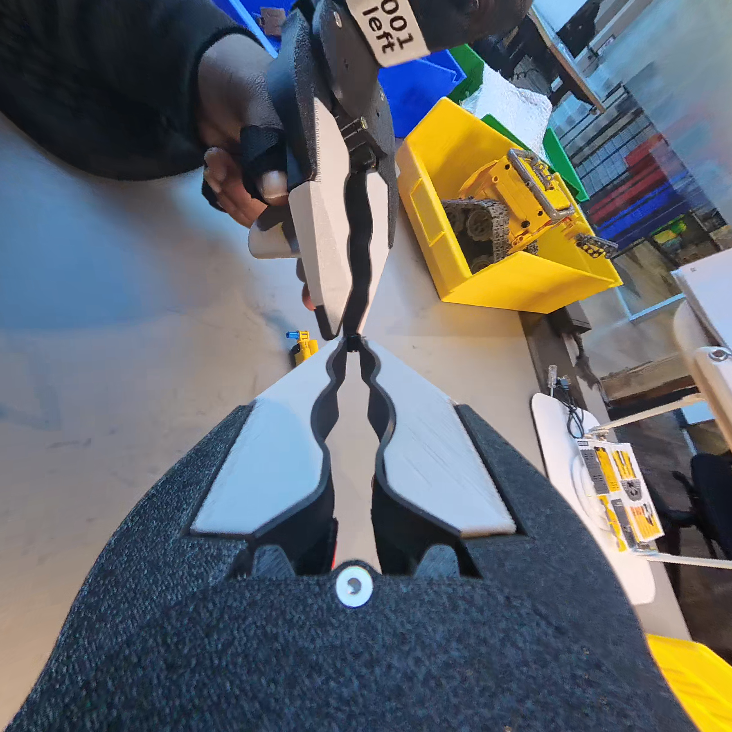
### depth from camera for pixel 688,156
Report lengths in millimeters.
It's roughly 3567 mm from the lens.

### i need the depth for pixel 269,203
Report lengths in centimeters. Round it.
Somewhere near 16 cm.

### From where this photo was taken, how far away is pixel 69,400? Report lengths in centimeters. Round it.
It's about 16 cm away.

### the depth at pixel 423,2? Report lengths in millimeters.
Roughly 153 mm from the viewpoint.

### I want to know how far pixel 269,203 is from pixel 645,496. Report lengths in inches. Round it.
My estimate is 24 in.

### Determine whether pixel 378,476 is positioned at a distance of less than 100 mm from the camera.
Yep

